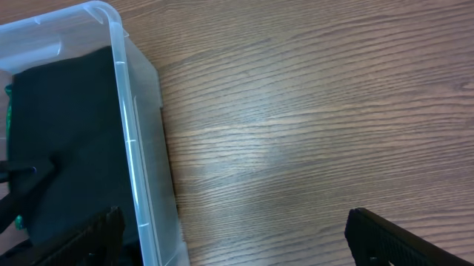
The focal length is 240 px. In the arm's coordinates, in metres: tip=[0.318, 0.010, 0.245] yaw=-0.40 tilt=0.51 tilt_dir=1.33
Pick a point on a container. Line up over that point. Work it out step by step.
Container: pixel (60, 35)
Where the gripper would land: (250, 169)
Error right in the image ≈ -0.221 m
Error up in the image ≈ 0.158 m
Image right, in the arm's axes = (cos(yaw), sin(yaw)) = (cos(-0.40), sin(-0.40)) = (0.921, -0.389)
Image up, in the arm's axes = (-sin(yaw), cos(yaw)) = (0.389, 0.921)
Move = error right * image right + error up * image up = -0.221 * (0.921, -0.389) + 0.158 * (0.389, 0.921) = (-0.142, 0.231) m
Goal = tip + move = (0.318, 0.010) + (-0.142, 0.231) = (0.176, 0.241) m
Length of the move = sqrt((-0.142)^2 + 0.231^2) = 0.271 m
Lined up already (within 0.02 m)? 0.271 >= 0.02, so no
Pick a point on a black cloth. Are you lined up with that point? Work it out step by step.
Black cloth: pixel (67, 130)
Where the gripper would land: (250, 169)
Error right in the image ≈ -0.247 m
Error up in the image ≈ 0.051 m
Image right, in the arm's axes = (cos(yaw), sin(yaw)) = (cos(-0.40), sin(-0.40)) = (0.921, -0.389)
Image up, in the arm's axes = (-sin(yaw), cos(yaw)) = (0.389, 0.921)
Move = error right * image right + error up * image up = -0.247 * (0.921, -0.389) + 0.051 * (0.389, 0.921) = (-0.208, 0.143) m
Goal = tip + move = (0.318, 0.010) + (-0.208, 0.143) = (0.110, 0.153) m
Length of the move = sqrt((-0.208)^2 + 0.143^2) = 0.252 m
Lined up (within 0.02 m)? 0.252 >= 0.02, so no
